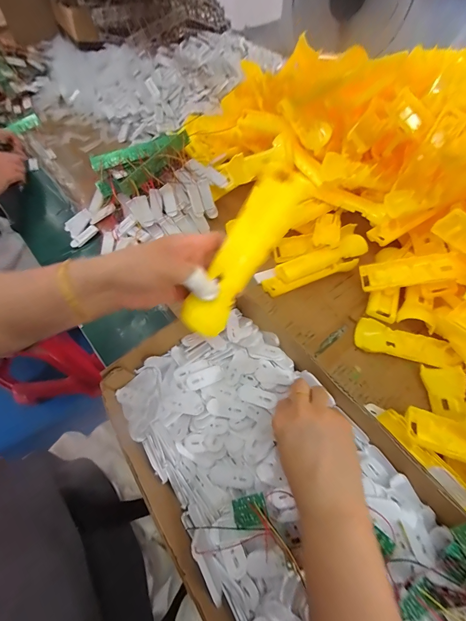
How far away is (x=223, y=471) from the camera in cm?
31.7

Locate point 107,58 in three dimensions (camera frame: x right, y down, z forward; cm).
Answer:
(-34.2, -68.9, 76.1)

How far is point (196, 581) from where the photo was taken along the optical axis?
0.252m

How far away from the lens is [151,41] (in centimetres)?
72.1

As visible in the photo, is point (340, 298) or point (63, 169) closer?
point (340, 298)

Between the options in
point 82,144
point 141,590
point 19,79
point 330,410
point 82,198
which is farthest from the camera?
point 19,79

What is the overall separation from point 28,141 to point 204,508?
2.854 feet

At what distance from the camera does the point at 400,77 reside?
1.721ft

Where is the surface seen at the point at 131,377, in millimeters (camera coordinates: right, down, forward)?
(-134, 88, 365)

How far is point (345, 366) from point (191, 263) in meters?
0.286

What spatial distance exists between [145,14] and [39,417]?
1.297 metres

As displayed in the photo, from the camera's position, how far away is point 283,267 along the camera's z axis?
45.8 centimetres

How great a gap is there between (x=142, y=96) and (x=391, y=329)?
0.780m

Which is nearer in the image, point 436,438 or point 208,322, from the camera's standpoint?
point 208,322

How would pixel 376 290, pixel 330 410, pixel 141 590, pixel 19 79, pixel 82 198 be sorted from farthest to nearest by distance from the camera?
pixel 19 79
pixel 82 198
pixel 376 290
pixel 141 590
pixel 330 410

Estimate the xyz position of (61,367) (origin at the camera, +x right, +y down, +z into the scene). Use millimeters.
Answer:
(-555, 185, 902)

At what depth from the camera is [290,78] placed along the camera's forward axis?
57.5 cm

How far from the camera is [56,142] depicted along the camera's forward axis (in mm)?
679

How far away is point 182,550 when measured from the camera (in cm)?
26.4

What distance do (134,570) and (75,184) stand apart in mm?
689

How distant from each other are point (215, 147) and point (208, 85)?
0.639 ft

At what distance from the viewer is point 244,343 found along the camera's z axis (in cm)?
37.8

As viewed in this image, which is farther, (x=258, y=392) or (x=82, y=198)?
(x=82, y=198)
